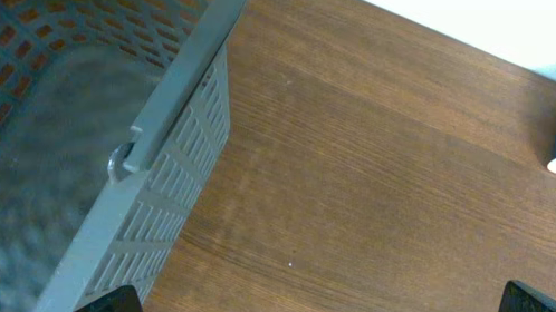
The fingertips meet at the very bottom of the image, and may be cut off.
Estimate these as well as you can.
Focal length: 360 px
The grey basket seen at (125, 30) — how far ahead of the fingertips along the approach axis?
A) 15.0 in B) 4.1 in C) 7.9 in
A) 15.0 in
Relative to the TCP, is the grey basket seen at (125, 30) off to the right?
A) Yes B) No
B) No
